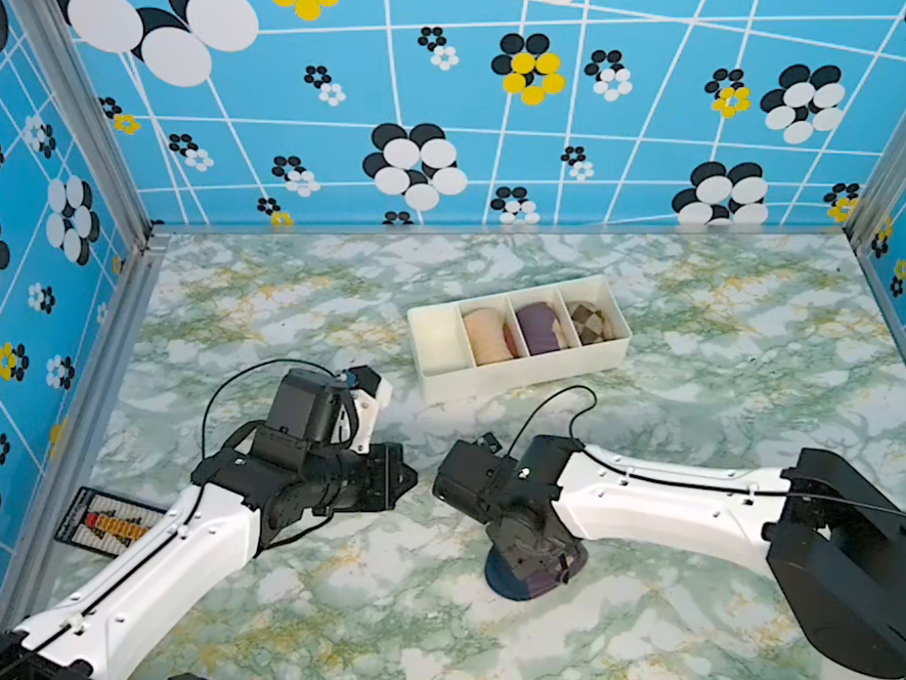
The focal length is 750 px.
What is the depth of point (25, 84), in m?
0.951
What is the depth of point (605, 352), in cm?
103.3
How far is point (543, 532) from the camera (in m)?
0.624
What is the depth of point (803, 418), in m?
1.004
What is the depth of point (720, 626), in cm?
84.0
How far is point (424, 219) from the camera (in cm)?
125.7
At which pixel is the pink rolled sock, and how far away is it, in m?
(490, 342), 1.017 m
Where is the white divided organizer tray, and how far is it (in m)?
(481, 335), 1.022 m
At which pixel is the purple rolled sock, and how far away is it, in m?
(536, 320), 1.048 m
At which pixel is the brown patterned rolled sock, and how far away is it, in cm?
(588, 319), 104.9 cm
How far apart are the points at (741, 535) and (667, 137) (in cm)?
75.3
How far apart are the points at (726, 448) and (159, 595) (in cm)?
73.4
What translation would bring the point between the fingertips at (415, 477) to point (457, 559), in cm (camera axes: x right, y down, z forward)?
4.7, 10.9, 5.0
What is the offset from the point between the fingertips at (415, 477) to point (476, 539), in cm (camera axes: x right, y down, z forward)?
7.1, 8.9, 6.3
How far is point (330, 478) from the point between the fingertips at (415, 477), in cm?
15.4
